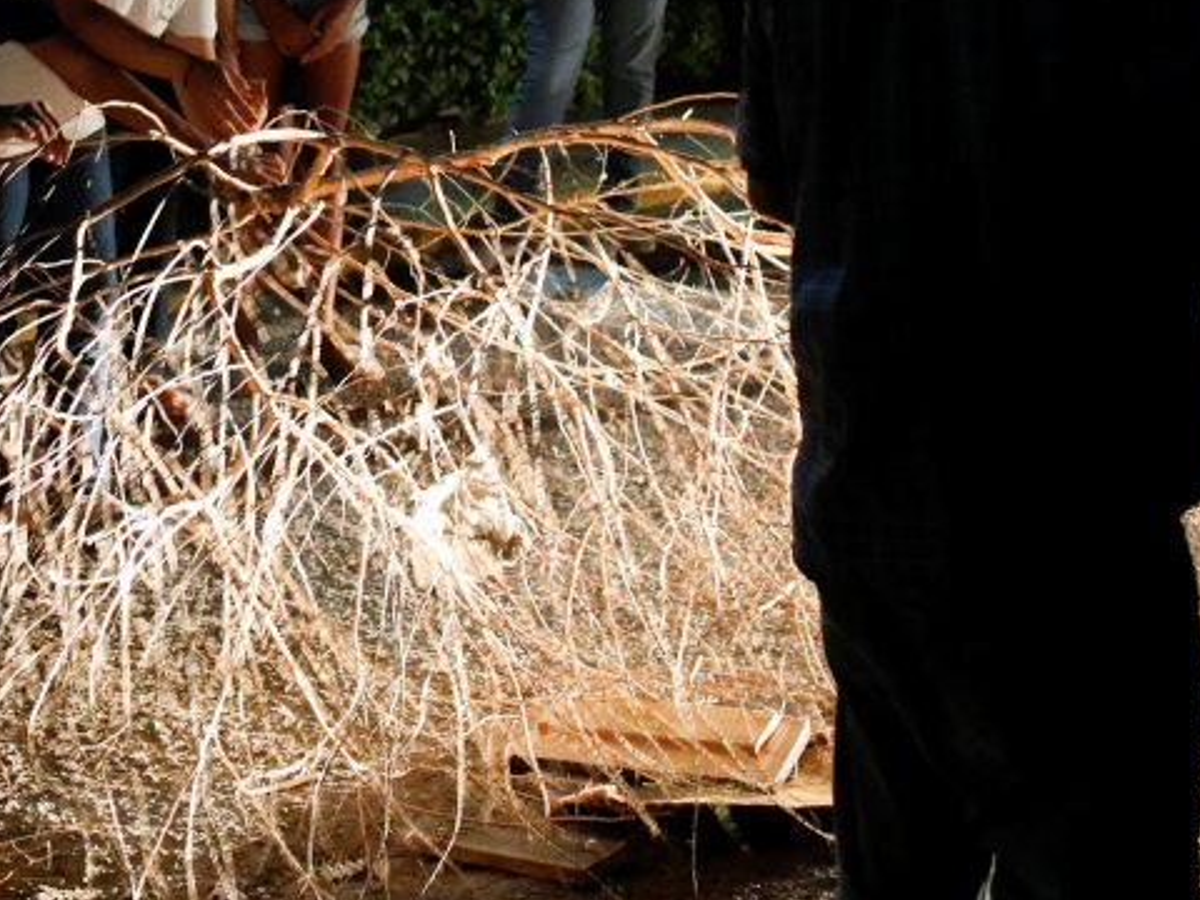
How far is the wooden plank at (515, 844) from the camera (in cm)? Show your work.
Edges: (397, 832), (625, 856)
True size ~ 35.3 cm
Apparent size = sqrt((625 - 397)**2 + (856 - 832)**2) = 229 px
Focal length ~ 2870 px
Distance = focal length * true size / apparent size = 2870 * 35.3 / 229 = 442.4 cm
